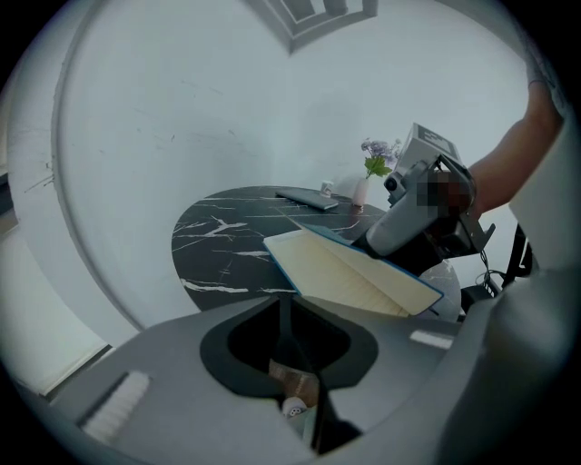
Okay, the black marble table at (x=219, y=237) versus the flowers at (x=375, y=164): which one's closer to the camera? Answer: black marble table
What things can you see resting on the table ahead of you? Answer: An open notebook, a flat dark object and flowers in a vase
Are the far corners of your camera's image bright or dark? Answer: Dark
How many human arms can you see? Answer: One
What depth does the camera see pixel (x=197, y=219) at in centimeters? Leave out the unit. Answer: 27.9
